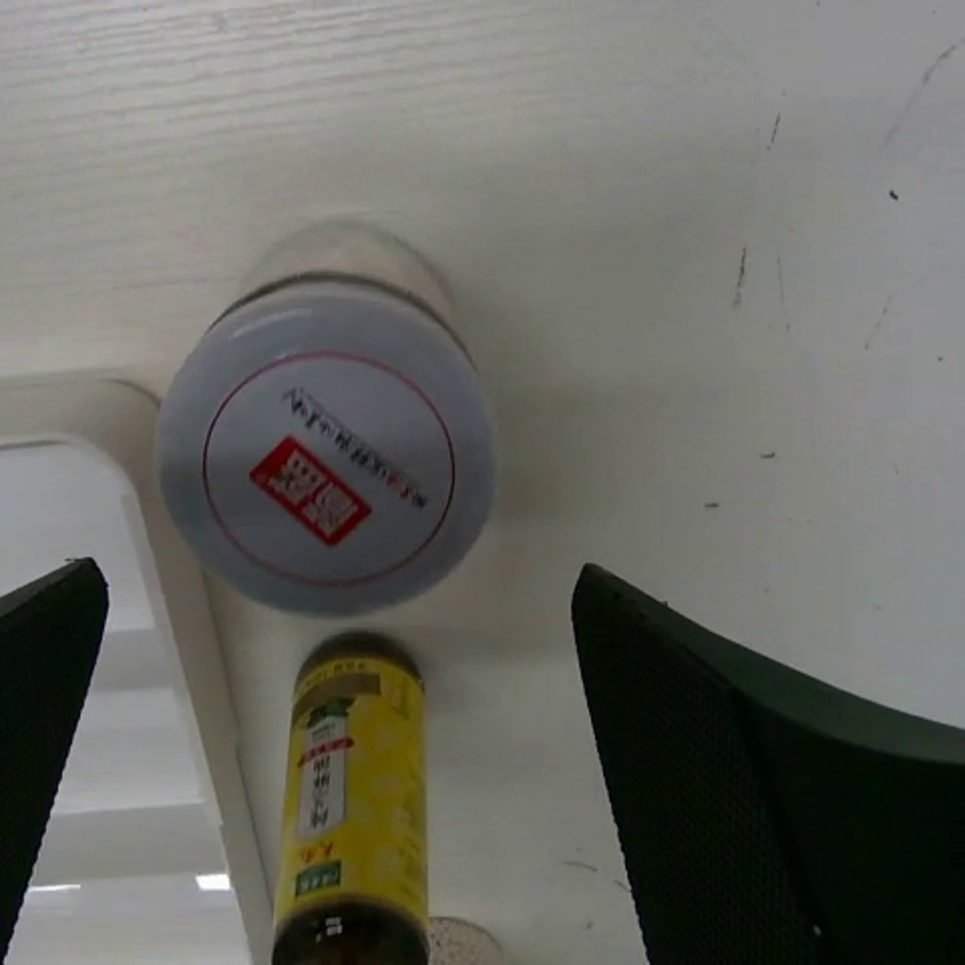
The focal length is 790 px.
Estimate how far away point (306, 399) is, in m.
0.133
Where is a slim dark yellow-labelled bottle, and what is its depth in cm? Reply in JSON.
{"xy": [354, 835], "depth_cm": 19.1}
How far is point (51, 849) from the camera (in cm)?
30.4
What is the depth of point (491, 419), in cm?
13.7
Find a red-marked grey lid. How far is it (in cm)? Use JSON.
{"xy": [326, 441], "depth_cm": 13.7}
